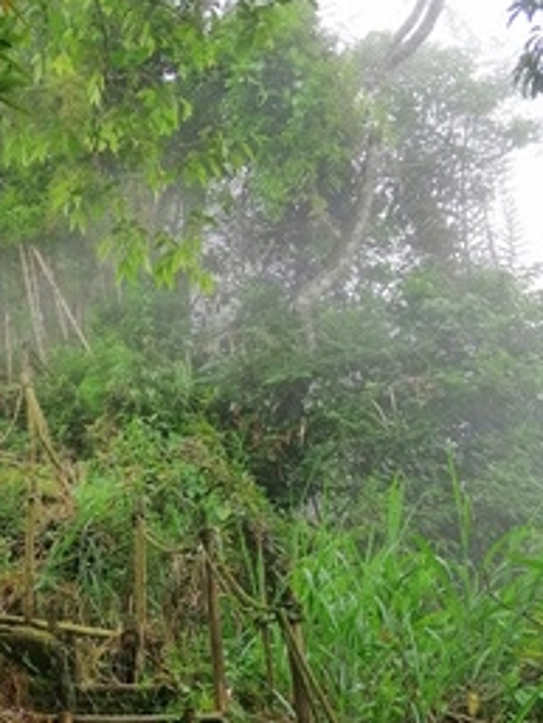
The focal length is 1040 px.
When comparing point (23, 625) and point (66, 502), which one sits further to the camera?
point (66, 502)

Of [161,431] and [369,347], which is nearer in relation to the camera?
[161,431]

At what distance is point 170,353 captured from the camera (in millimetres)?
9220

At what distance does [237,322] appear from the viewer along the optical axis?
9.68 meters

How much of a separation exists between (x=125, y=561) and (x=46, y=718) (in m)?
1.33

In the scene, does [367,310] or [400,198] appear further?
[400,198]

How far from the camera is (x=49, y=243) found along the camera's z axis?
9885 millimetres

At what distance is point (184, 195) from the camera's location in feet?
37.0

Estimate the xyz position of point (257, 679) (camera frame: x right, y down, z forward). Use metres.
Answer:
(-0.05, 1.26, 4.00)

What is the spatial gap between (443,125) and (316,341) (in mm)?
4262

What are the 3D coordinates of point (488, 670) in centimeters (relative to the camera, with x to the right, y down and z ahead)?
(66, 95, 317)

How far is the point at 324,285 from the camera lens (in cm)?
1049

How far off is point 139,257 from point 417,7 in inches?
401

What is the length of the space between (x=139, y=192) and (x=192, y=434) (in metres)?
4.39

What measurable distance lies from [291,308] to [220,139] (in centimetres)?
585

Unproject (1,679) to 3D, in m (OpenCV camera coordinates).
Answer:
(-1.10, 1.29, 4.04)

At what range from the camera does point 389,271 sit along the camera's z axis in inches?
420

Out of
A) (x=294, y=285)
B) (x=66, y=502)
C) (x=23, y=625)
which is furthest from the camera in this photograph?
(x=294, y=285)

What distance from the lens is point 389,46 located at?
13274 mm

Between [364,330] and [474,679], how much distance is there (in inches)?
242

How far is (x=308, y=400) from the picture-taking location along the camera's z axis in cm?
820

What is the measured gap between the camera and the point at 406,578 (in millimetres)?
3537

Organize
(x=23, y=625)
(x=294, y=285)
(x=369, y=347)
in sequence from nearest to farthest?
(x=23, y=625)
(x=369, y=347)
(x=294, y=285)
